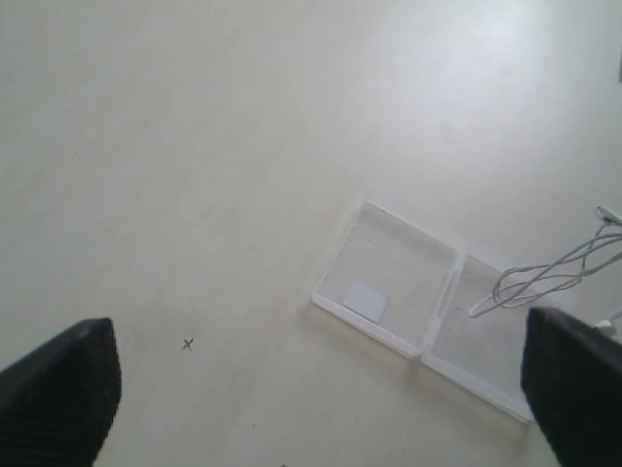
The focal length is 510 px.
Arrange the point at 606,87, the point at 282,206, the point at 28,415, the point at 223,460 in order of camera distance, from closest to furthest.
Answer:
the point at 28,415 < the point at 223,460 < the point at 282,206 < the point at 606,87

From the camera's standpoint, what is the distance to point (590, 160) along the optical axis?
0.51 meters

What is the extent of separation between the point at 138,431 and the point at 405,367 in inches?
7.51

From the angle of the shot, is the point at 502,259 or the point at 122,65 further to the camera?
the point at 122,65

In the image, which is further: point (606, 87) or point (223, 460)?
point (606, 87)

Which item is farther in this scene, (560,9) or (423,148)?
(560,9)

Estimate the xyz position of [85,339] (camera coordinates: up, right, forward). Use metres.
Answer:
(-0.021, -0.045, 0.106)

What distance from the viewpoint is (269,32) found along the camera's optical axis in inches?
20.89

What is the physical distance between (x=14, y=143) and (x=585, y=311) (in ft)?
1.62

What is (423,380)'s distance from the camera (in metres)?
0.39

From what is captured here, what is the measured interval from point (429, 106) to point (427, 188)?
9.9cm

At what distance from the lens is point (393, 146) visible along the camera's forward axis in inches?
19.15

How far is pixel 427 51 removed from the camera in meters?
0.55

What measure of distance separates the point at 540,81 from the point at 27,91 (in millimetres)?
509

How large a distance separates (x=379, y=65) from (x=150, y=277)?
31.4cm

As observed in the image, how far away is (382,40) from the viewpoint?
0.55 meters

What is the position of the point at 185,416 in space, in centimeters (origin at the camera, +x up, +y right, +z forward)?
(-12.3, -8.5, 35.6)

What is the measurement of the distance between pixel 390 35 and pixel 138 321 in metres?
0.39

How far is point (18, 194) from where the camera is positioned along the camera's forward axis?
0.41 meters

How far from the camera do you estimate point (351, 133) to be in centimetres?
48.6

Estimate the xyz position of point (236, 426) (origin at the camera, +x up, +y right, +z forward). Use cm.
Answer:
(-13.0, -5.0, 35.7)

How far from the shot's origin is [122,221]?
1.353 feet

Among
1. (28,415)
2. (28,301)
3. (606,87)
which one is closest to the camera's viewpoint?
(28,415)
